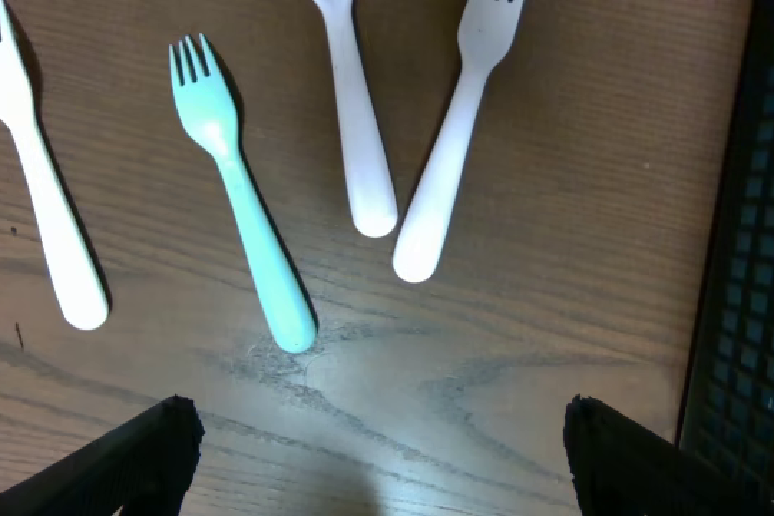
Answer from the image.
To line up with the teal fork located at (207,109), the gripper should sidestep left.
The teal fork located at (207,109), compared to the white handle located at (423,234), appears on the left side in the image.
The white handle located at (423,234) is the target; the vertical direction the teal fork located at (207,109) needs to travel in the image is down.
